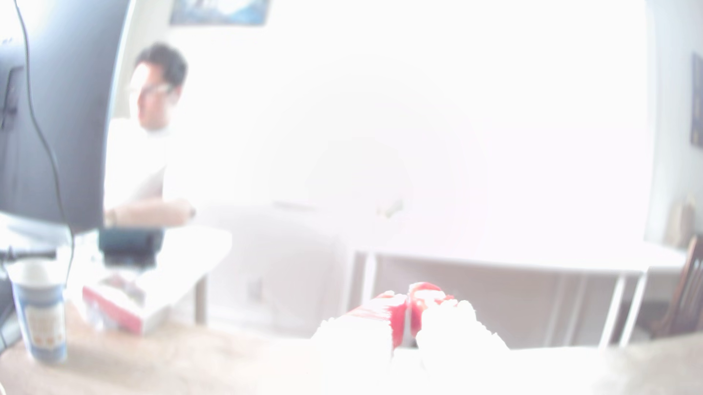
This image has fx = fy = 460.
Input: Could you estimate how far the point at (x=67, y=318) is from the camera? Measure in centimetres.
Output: 46.5 centimetres, roughly.
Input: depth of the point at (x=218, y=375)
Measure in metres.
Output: Depth: 0.455 metres.
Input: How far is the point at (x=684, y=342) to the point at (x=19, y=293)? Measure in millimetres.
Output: It's about 1091 millimetres.
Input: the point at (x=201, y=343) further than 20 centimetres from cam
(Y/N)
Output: Y
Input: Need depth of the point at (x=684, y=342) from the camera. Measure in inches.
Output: It's roughly 25.9 inches from the lens.
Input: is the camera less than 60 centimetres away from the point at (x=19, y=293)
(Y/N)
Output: Y
